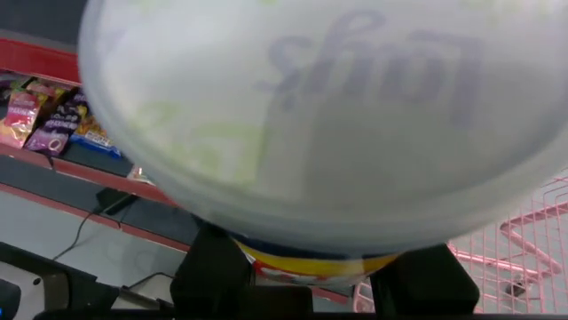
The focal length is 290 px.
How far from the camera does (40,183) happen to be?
1.162m

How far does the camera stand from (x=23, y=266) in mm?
335

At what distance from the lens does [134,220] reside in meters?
1.111

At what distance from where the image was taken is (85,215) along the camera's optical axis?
1.120 metres

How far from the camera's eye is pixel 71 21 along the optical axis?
1.209 feet

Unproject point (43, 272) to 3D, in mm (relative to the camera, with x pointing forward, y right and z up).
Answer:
(332, -272, -129)

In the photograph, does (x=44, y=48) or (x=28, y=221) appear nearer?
(x=44, y=48)

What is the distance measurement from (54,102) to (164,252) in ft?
2.038

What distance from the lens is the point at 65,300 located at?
0.322 metres

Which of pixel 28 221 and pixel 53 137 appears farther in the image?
pixel 28 221

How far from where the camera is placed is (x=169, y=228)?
3.597 ft

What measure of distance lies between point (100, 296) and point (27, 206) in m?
1.251

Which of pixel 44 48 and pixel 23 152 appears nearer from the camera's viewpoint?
pixel 44 48

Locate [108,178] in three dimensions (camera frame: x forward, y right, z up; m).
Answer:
(0.743, -0.443, -0.048)

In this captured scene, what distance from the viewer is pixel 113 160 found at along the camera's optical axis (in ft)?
2.441

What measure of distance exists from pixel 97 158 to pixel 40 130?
0.206 m

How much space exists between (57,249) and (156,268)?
429mm
